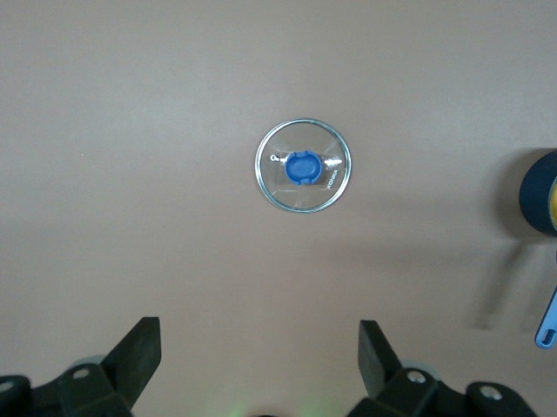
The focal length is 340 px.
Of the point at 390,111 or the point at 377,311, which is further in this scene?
the point at 377,311

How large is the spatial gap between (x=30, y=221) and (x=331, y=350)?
2.133 ft

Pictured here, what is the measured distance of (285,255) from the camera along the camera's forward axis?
645 millimetres

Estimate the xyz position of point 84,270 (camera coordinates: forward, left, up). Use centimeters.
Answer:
(67.2, 39.4, -11.7)

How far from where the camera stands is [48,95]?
0.62 metres

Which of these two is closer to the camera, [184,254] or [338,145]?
[338,145]

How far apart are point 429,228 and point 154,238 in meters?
0.52

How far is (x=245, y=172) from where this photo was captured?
624 mm

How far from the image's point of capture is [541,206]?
0.54m

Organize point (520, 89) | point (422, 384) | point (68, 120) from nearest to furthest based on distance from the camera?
1. point (422, 384)
2. point (520, 89)
3. point (68, 120)

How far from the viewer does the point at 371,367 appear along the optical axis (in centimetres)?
13.1

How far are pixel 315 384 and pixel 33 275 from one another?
24.21 inches

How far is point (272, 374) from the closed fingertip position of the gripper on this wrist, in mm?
586

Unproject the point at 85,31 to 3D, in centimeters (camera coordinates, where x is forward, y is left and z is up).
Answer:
(60.0, 35.1, 32.5)

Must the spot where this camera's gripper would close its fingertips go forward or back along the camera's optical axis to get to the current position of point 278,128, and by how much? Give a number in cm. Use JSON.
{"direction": "forward", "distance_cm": 44.3}

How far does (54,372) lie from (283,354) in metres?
0.49

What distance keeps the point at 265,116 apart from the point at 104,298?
0.48 m

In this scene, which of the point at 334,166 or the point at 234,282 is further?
the point at 234,282

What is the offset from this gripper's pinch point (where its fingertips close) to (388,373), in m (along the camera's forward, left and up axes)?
(-0.050, -0.047, 0.007)

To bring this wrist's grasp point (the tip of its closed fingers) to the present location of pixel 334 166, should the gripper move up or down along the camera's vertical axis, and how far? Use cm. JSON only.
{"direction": "up", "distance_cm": 14.6}

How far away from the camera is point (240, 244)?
25.43 inches

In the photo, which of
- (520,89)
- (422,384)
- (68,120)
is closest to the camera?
(422,384)

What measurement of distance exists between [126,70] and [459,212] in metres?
0.66

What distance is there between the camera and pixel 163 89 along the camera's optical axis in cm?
60.8

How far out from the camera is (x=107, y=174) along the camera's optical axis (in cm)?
63.9

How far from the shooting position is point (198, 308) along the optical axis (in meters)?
0.67

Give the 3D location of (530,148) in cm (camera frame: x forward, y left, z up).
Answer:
(58.9, -44.0, 11.3)
